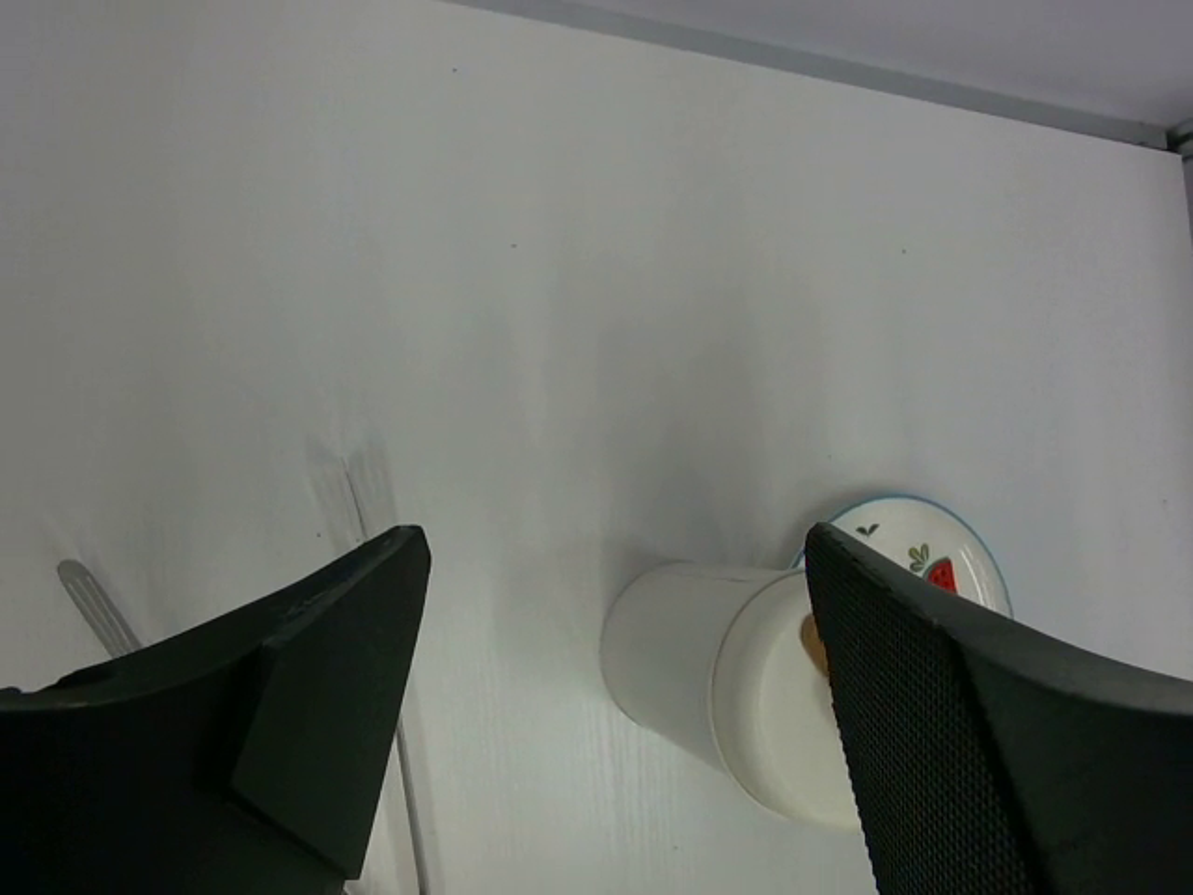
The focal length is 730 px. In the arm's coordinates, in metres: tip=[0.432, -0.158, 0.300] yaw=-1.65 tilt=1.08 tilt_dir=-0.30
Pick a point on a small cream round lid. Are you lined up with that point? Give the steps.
Small cream round lid: at (772, 703)
Going straight down, the gripper lands at: (433, 559)
Gap right in the image ≈ 0.113 m
Gap up in the image ≈ -0.058 m
Image right, in the arm's axes = (cos(yaw), sin(yaw)) = (cos(-1.65), sin(-1.65)) = (-0.079, -0.997)
Image up, in the arm's axes = (-sin(yaw), cos(yaw)) = (0.997, -0.079)
Move = gap right * image right + gap up * image up = 0.113 * (-0.079, -0.997) + (-0.058) * (0.997, -0.079) = (-0.067, -0.108) m
Target = tip + move = (0.432, -0.158) + (-0.067, -0.108) = (0.365, -0.266) m
Distance to move = sqrt((-0.067)^2 + (-0.108)^2) = 0.127 m
Lined up (within 0.02 m)? 0.127 >= 0.02, so no
